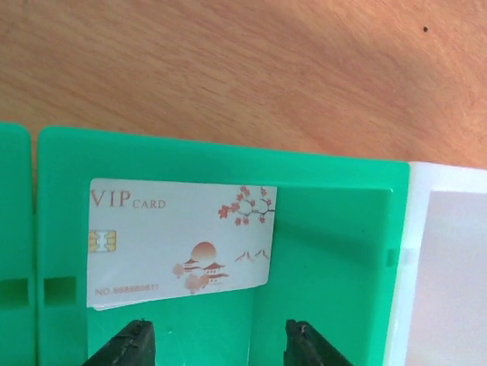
To grab the green-and-white tray at <338, 273>, should the gripper move toward the left or right side of the image? Answer: right
Using clock directions with 12 straight ahead, is the green-and-white tray at <338, 273> nearer 9 o'clock or 3 o'clock for someone in front of the camera facing it? Answer: 9 o'clock
